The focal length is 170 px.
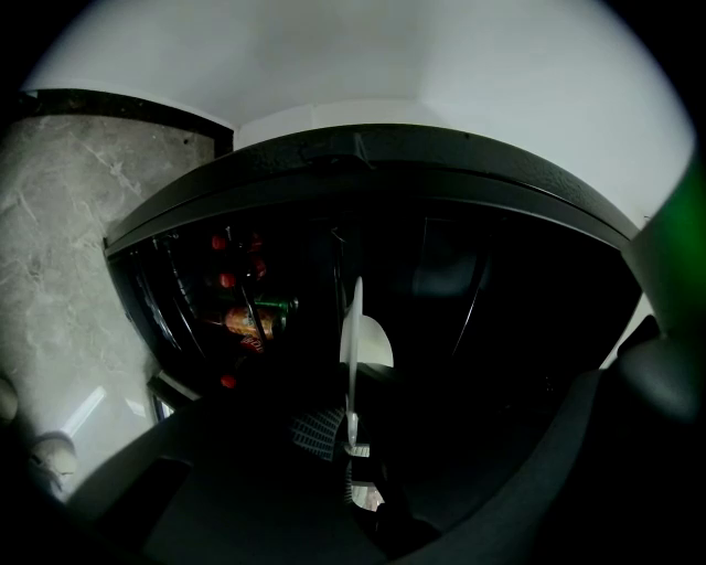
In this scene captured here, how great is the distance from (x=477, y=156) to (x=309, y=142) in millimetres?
82

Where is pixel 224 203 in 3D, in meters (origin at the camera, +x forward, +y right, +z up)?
(0.081, -0.079, 0.048)

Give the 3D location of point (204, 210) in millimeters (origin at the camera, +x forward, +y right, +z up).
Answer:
(84, -100, 48)

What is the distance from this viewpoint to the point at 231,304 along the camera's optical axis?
279mm

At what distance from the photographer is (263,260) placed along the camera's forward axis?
32.1 centimetres

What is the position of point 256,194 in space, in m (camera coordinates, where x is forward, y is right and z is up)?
(0.078, -0.054, 0.049)

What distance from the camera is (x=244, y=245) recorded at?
0.911 ft

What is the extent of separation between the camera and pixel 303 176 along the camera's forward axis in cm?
9.3

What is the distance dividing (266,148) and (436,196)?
0.088m

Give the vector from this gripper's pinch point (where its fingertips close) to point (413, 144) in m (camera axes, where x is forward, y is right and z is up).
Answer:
(-0.051, 0.018, 0.115)

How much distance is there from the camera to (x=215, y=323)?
293mm

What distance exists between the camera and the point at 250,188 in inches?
2.99

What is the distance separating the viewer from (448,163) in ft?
0.201

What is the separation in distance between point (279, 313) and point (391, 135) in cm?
31.8

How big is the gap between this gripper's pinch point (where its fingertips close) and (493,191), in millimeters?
131

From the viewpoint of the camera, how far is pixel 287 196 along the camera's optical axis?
8.1 cm

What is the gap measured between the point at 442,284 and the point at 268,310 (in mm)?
403

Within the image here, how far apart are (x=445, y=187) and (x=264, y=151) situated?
0.300 feet

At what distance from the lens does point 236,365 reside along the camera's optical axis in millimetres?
268

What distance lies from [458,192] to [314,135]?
0.260 feet
